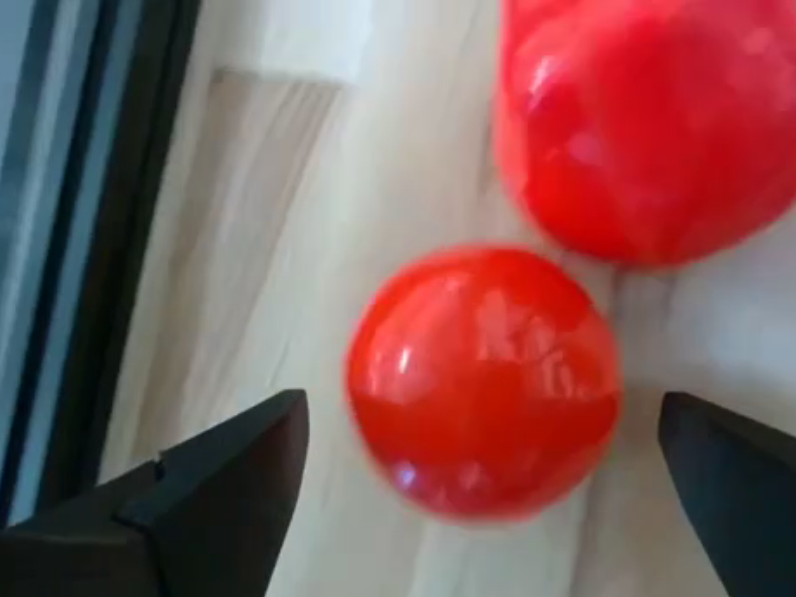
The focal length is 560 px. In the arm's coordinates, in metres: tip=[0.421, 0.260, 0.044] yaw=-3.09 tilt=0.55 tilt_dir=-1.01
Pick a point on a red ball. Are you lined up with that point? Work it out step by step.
Red ball: at (483, 379)
Going straight down, the gripper lands at: (487, 415)
Offset right in the picture ≈ 0.002 m
Offset up in the picture ≈ 0.007 m
Picture right, in the arm's axes = (cos(yaw), sin(yaw)) = (cos(-3.09), sin(-3.09)) = (-0.999, -0.052)
Picture up, in the arm's axes = (-sin(yaw), cos(yaw)) = (0.052, -0.999)
Move = offset right * picture right + offset up * picture up = 0.002 * (-0.999, -0.052) + 0.007 * (0.052, -0.999) = (-0.002, -0.007) m
Goal = tip + move = (0.421, 0.260) + (-0.002, -0.007) = (0.419, 0.253) m
Length of the move = sqrt((-0.002)^2 + (-0.007)^2) = 0.007 m
Lined up (within 0.02 m)? 0.007 < 0.02, so yes
